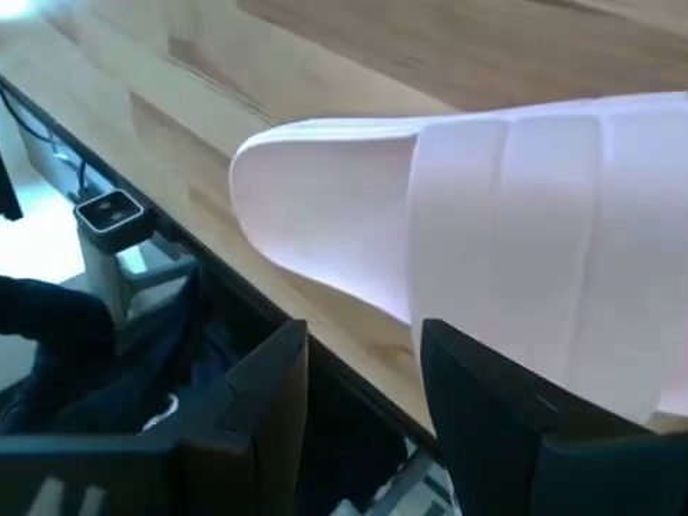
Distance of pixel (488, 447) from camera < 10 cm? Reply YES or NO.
YES
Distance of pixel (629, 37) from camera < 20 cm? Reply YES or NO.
YES
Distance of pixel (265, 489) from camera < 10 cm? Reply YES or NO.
YES
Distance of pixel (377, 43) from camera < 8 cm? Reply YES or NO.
NO
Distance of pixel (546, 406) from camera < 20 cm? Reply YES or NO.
YES
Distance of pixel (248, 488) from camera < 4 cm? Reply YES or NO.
NO
